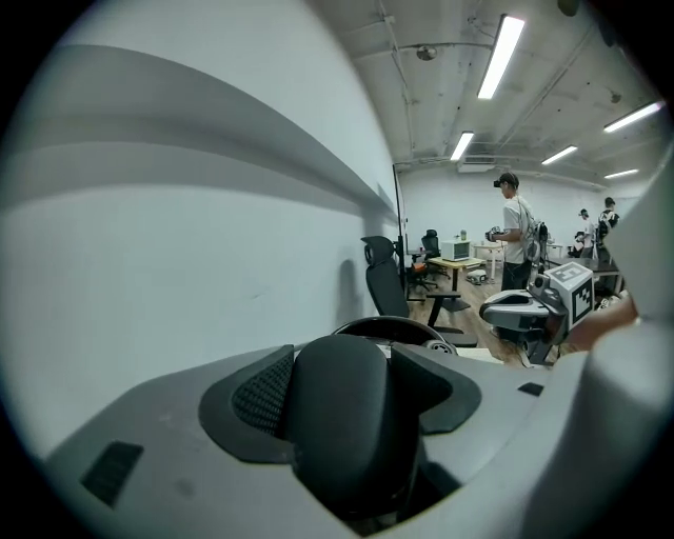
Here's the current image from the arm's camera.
point-to-point distance point column 224, row 340–point column 290, row 274 (inches):
11
point column 255, row 342 distance from lens (inches):
15
point column 440, row 177 camera depth (inches):
143
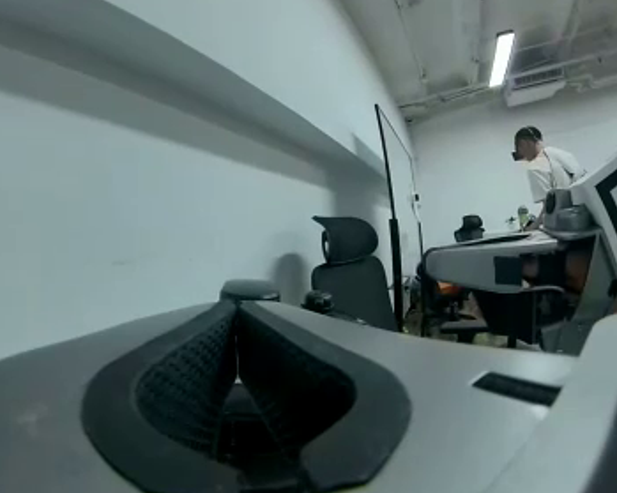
point-to-point distance point column 152, row 175–point column 23, row 200 (inches):
11
point column 23, row 200 distance from lens (inches):
11
point column 152, row 175 camera depth (inches):
19
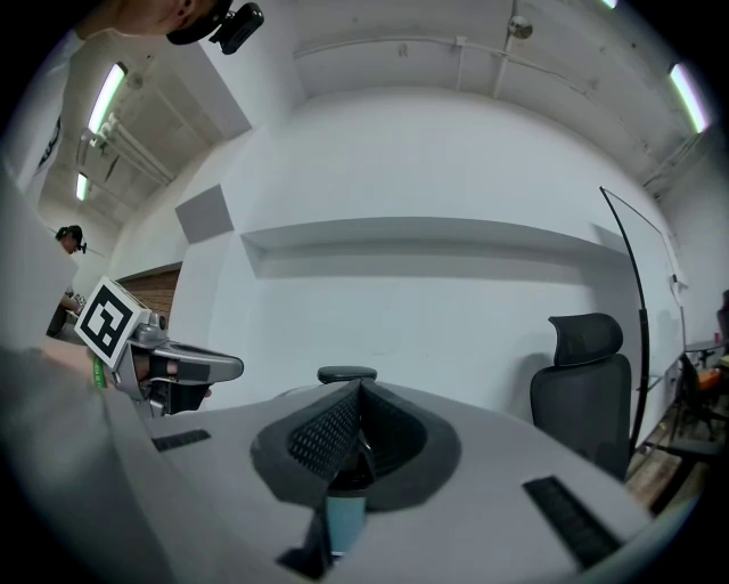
point-to-point distance point column 419, row 153–point column 227, row 209 (inches):
32
point column 426, row 292 distance from lens (inches):
24
point column 271, row 273 camera depth (inches):
29
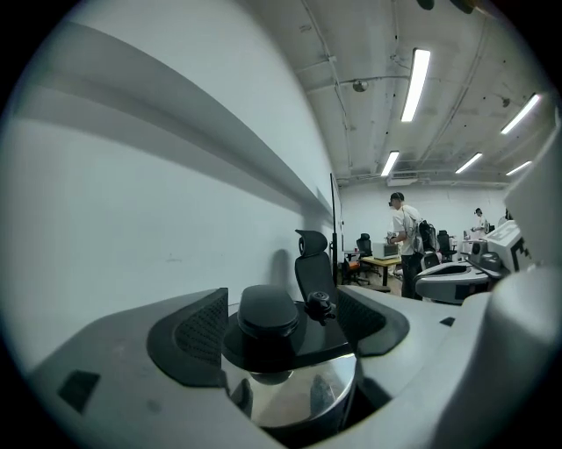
point-to-point distance point column 261, row 266–point column 304, row 295 (inches):
10
point column 264, row 110 distance from lens (inches):
18
point column 385, row 193 camera depth (inches):
149
